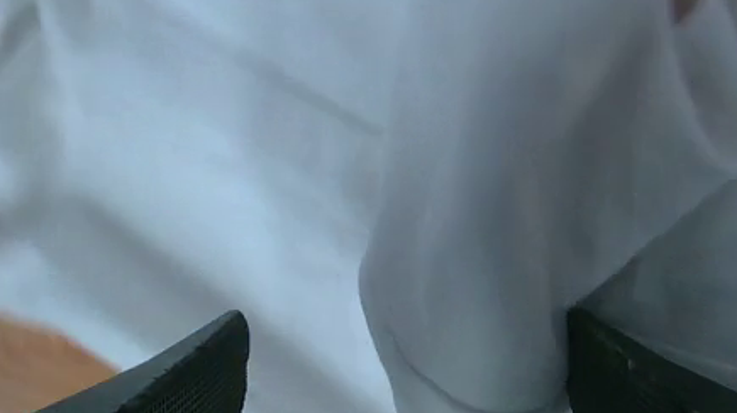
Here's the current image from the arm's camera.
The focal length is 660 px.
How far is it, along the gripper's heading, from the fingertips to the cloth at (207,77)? 2.4 inches
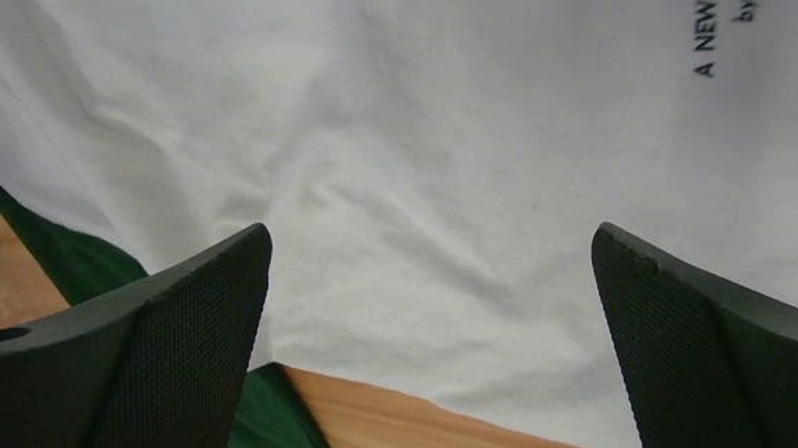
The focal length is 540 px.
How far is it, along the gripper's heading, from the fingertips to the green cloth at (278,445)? 0.6 inches
